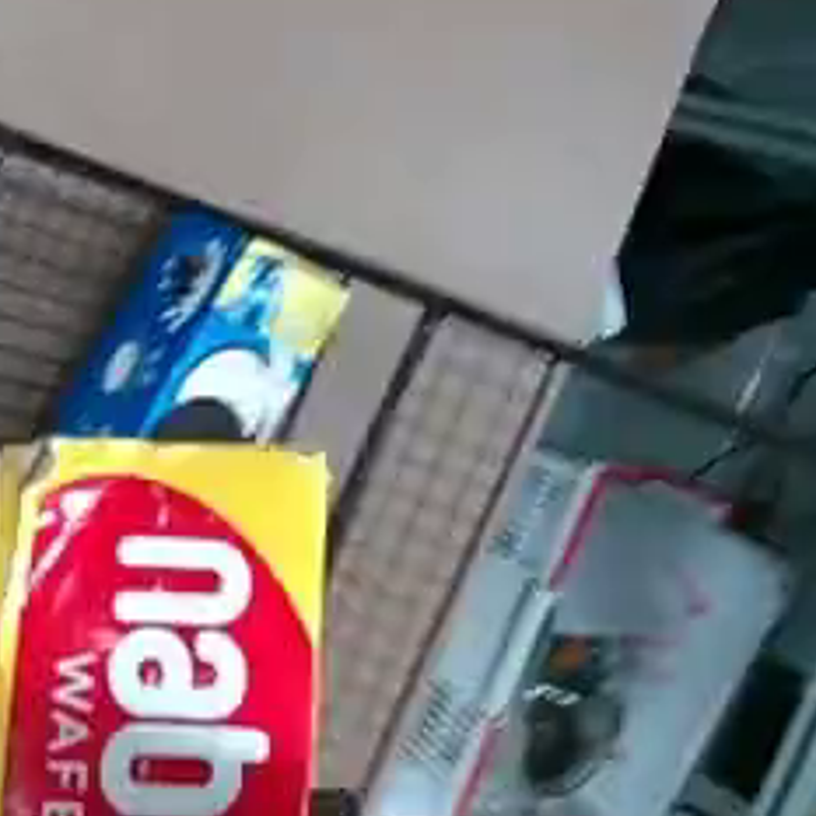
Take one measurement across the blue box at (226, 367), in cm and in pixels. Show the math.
True size ≈ 8.0 cm
Edges: (118, 314), (294, 401)
Size in pixels = √((294 − 118)² + (401 − 314)²) = 196 px
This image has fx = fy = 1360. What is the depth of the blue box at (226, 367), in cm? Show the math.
Distance from the camera = focal length × true size ÷ size in pixels = 1360 × 8.0 ÷ 196 = 55.5 cm
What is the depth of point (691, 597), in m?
1.82
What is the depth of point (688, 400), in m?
0.34
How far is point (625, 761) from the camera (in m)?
1.86
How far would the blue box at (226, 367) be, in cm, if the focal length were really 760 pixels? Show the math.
Distance from the camera = focal length × true size ÷ size in pixels = 760 × 8.0 ÷ 196 = 31.0 cm
